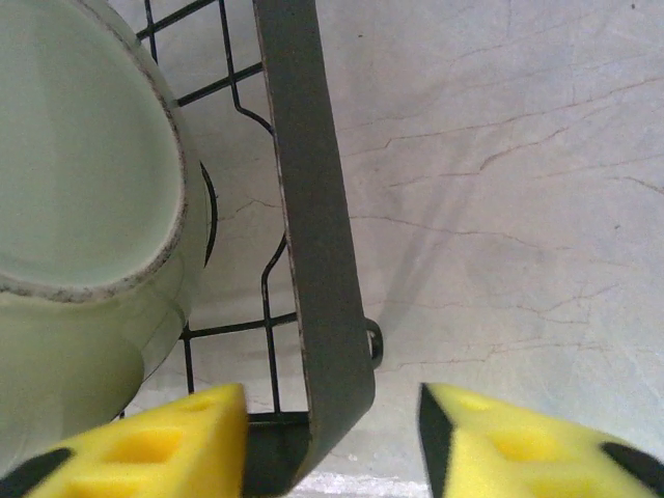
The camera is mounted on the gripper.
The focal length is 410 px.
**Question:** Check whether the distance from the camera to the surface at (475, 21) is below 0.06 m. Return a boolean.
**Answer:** false

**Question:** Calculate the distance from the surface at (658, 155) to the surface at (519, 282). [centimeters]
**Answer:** 5.4 cm

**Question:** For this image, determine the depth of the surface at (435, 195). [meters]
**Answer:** 0.144 m

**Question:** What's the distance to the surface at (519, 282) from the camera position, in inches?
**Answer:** 5.2 in

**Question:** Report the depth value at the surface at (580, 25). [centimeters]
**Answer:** 13.0 cm

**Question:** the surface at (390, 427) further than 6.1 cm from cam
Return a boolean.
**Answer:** true

